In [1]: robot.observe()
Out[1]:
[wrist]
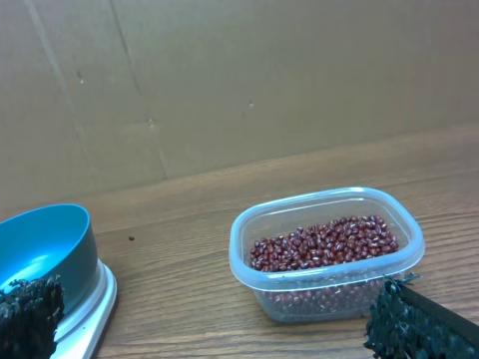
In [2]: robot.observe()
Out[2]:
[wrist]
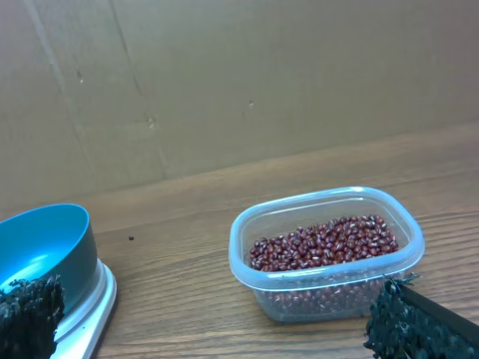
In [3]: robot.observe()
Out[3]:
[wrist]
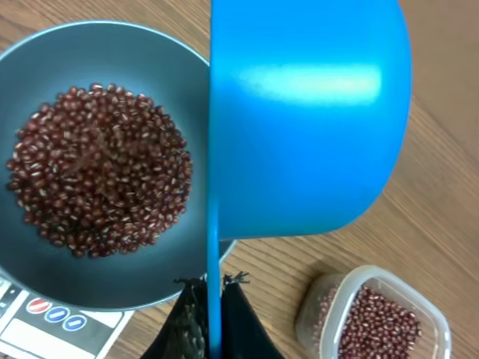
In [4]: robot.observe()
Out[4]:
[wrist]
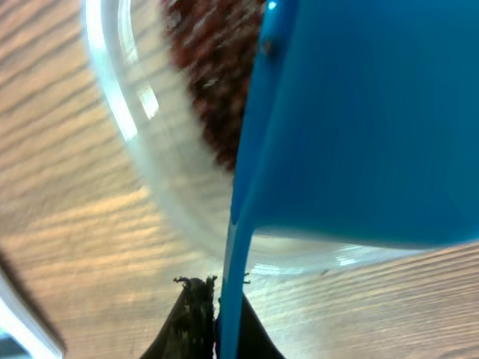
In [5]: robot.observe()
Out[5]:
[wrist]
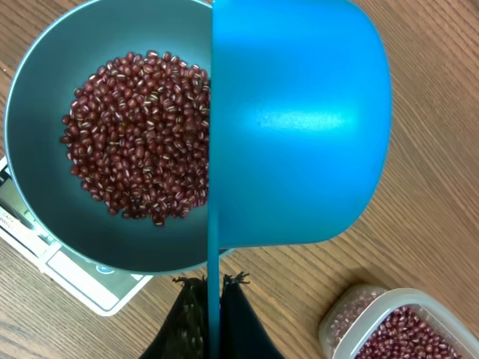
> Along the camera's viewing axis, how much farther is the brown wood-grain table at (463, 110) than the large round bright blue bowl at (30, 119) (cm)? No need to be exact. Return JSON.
{"result_cm": 17}
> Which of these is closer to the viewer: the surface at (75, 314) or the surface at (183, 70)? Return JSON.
{"result": "surface at (183, 70)"}
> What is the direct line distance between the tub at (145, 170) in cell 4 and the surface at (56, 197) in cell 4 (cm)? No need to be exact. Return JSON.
{"result_cm": 6}
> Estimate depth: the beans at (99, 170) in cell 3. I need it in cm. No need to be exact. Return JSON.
{"result_cm": 22}
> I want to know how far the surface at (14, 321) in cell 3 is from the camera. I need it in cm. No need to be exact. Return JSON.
{"result_cm": 22}
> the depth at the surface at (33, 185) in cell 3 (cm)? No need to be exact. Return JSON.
{"result_cm": 20}
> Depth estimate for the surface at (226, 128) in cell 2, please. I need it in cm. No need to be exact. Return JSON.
{"result_cm": 60}
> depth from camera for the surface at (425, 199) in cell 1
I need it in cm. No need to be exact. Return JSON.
{"result_cm": 42}
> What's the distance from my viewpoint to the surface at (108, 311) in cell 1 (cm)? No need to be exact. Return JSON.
{"result_cm": 33}
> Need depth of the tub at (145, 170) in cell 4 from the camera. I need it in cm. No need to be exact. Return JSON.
{"result_cm": 17}
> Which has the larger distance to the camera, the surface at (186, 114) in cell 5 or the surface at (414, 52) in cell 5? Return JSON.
{"result": "surface at (414, 52) in cell 5"}
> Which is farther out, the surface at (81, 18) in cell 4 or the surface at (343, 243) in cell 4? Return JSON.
{"result": "surface at (343, 243) in cell 4"}
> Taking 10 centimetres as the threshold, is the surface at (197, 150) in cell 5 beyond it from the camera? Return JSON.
{"result": true}
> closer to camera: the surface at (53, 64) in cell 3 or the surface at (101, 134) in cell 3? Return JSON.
{"result": "surface at (53, 64) in cell 3"}
